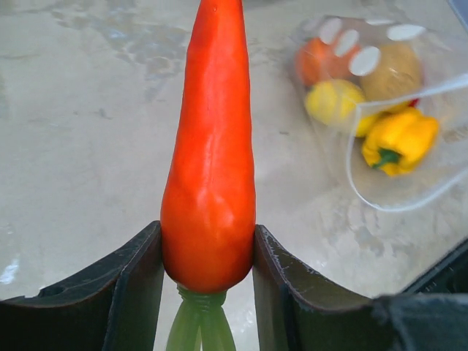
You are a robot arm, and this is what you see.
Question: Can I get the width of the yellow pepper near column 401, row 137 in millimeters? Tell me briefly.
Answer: 68 mm, roughly.

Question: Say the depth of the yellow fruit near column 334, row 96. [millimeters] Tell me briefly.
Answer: Roughly 352 mm.

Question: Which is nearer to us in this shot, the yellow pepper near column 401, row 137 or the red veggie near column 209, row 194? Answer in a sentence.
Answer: It looks like the red veggie is nearer.

